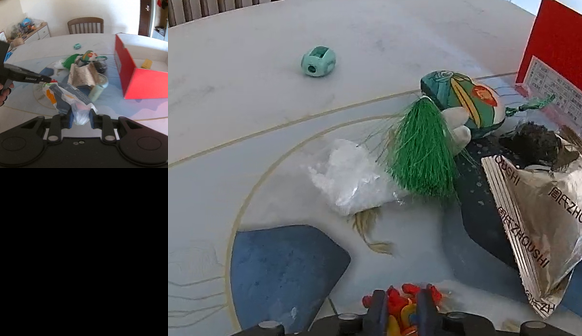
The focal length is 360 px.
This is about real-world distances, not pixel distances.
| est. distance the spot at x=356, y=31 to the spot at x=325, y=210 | 268 mm |
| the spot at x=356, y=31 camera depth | 413 mm |
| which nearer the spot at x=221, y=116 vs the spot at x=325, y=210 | the spot at x=325, y=210 |
